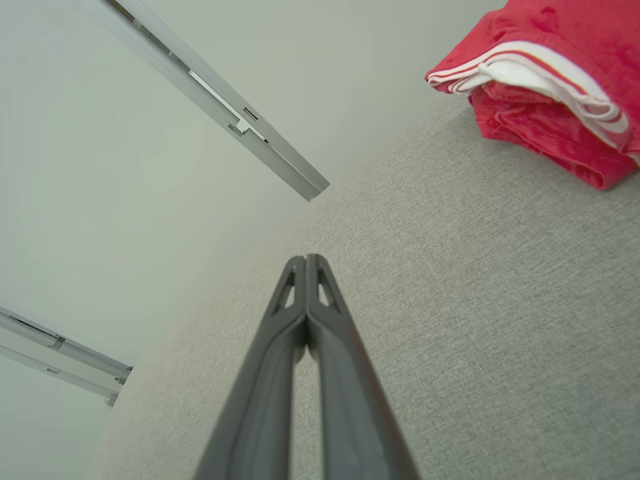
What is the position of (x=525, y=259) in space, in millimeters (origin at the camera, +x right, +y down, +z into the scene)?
(120, 12, 201)

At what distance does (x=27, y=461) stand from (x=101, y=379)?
0.421 m

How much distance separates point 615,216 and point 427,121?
0.239 m

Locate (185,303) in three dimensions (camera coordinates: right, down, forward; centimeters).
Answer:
(-42.9, 20.1, 101.8)

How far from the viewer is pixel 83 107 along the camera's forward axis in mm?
670

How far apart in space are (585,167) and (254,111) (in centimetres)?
61.6

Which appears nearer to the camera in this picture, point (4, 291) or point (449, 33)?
point (449, 33)

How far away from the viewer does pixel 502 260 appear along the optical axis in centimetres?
21.0

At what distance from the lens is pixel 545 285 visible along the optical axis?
0.185 meters

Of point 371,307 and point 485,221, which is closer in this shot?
point 485,221

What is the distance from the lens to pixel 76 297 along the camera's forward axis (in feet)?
3.230

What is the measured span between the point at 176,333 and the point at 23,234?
669 millimetres

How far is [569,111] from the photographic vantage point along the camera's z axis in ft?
0.667

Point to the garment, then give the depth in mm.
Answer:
(596, 87), 172 mm

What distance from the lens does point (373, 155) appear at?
438 millimetres

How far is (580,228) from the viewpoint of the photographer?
0.621ft

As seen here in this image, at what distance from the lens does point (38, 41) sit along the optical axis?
59.1cm
